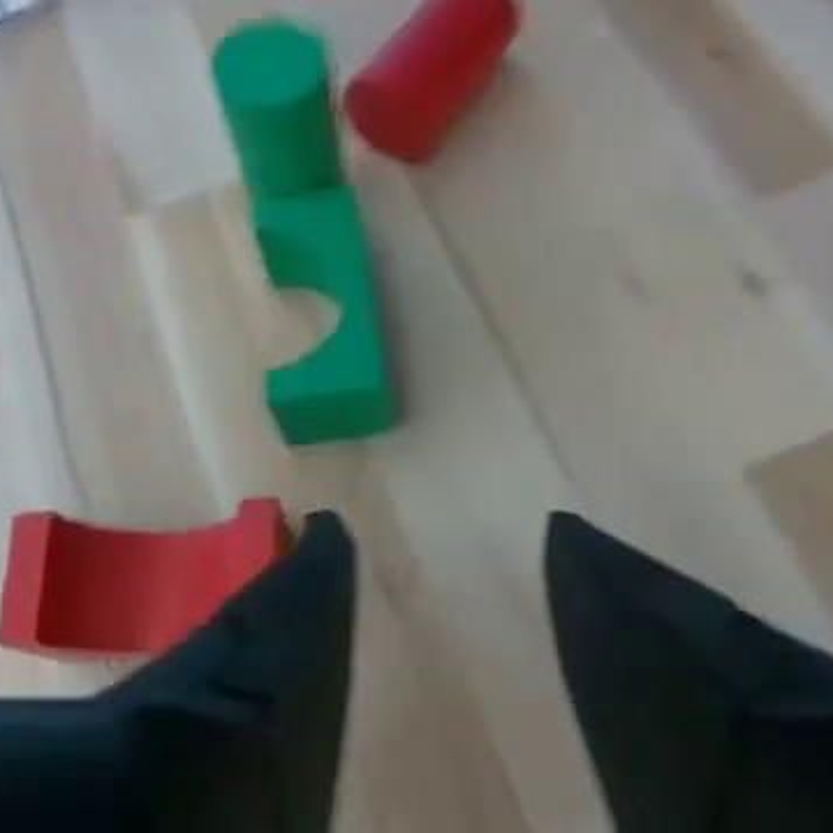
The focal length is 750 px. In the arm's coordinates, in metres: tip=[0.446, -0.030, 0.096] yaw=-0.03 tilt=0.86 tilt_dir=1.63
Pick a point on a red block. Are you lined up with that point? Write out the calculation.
Red block: pixel (112, 591)
Going straight down, the gripper lands at: (460, 664)
Error right in the image ≈ -0.077 m
Error up in the image ≈ 0.013 m
Image right, in the arm's axes = (cos(yaw), sin(yaw)) = (cos(-0.03), sin(-0.03)) = (1.000, -0.030)
Image up, in the arm's axes = (-sin(yaw), cos(yaw)) = (0.030, 1.000)
Move = error right × image right + error up × image up = -0.077 × (1.000, -0.030) + 0.013 × (0.030, 1.000) = (-0.077, 0.015) m
Target = tip + move = (0.446, -0.030) + (-0.077, 0.015) = (0.369, -0.015) m
Distance to move = √((-0.077)² + 0.015²) = 0.078 m
Lined up (within 0.02 m)? 0.078 ≥ 0.02, so no
